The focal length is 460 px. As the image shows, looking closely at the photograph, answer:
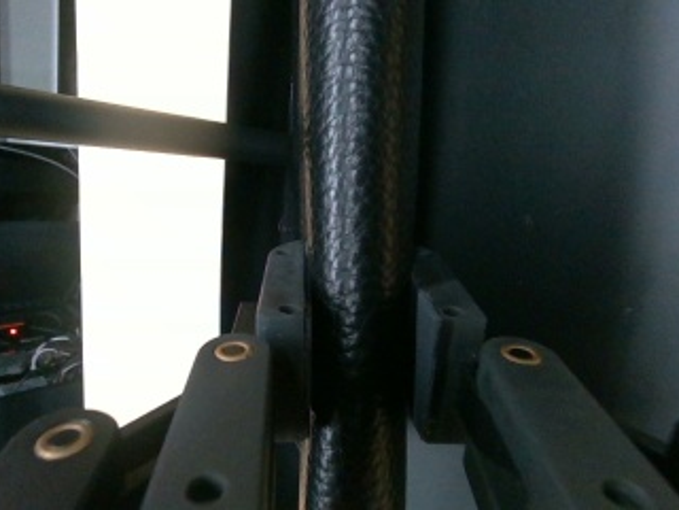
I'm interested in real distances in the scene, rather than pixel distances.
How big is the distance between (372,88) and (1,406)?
5.393 feet

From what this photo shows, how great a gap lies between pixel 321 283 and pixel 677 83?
0.308 ft

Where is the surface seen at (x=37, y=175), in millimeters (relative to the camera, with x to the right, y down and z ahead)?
(-1028, -271, 1486)

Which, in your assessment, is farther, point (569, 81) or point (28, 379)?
point (28, 379)

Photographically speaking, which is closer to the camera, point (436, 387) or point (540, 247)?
point (436, 387)

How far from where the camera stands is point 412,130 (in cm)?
9.2

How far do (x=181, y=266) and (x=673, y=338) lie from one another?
0.691ft

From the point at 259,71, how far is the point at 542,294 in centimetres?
11.9

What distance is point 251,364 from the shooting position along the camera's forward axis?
69 millimetres

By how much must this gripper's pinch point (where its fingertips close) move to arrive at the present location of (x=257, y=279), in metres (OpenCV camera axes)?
(-0.033, 0.002, 0.062)

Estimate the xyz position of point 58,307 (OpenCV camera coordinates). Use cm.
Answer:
(-93.2, 17.2, 145.6)

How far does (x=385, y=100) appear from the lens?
8.5 centimetres

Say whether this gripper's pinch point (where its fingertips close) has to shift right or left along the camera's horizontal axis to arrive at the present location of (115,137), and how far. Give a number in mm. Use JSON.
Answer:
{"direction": "left", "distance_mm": 60}

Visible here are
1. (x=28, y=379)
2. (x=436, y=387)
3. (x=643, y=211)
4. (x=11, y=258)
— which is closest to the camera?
(x=436, y=387)

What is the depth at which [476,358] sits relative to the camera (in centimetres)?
7.8

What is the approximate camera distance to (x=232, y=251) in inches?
6.56

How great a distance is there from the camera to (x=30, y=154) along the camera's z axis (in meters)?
1.453

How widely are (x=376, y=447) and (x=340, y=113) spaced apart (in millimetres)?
64

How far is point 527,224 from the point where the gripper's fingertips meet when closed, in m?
0.057

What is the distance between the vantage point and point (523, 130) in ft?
0.430

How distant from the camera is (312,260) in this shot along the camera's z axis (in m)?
0.092

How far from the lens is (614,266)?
121 mm

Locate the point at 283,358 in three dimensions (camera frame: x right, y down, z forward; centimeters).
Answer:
(-1.0, 1.8, 7.8)

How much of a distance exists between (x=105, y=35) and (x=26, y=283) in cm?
136.2

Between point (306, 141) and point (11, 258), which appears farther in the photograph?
point (11, 258)

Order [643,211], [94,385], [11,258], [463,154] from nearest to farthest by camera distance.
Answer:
[643,211] → [463,154] → [94,385] → [11,258]

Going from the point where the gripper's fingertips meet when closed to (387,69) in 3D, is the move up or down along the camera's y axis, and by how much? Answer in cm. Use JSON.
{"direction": "up", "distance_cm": 4.1}
